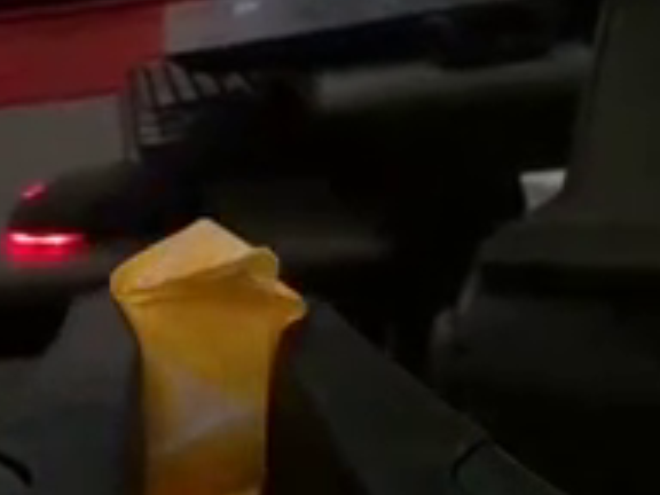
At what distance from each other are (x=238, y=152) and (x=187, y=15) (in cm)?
14.6

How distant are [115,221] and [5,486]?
1.942ft

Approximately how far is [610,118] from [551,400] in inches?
4.13

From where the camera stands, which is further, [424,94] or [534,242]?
[424,94]

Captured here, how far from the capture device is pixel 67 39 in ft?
6.968

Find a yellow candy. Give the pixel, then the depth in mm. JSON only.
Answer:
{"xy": [197, 352], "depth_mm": 98}

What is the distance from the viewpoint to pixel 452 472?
0.074 m

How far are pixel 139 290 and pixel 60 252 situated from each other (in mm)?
546

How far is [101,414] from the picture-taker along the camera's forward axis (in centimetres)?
7.9

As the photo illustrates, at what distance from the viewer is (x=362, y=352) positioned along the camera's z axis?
9.4 centimetres

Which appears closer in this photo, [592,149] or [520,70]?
[592,149]

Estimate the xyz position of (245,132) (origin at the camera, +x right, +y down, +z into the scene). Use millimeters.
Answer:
(-58, -77, 750)

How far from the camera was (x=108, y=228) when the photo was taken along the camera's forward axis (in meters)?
0.646

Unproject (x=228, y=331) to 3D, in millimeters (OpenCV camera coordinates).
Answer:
(-9, 7, 99)

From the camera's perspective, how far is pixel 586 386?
11.35 inches

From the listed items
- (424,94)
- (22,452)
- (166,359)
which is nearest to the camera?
(22,452)

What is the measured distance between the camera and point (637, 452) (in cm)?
29.0

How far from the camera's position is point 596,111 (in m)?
0.362
